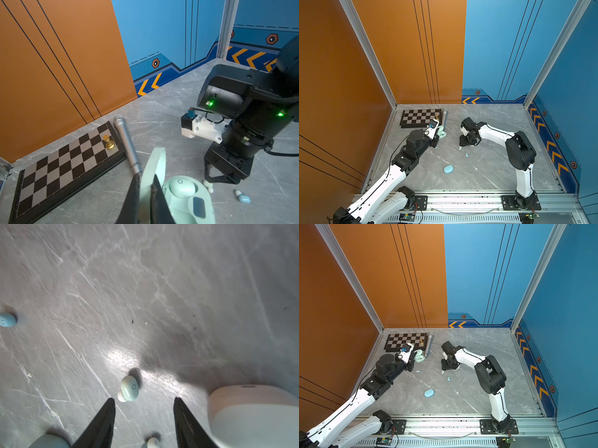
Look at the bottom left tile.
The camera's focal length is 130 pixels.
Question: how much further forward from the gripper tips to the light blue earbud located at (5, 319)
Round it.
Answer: 8 cm

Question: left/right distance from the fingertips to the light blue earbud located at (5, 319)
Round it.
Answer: 16 cm to the left

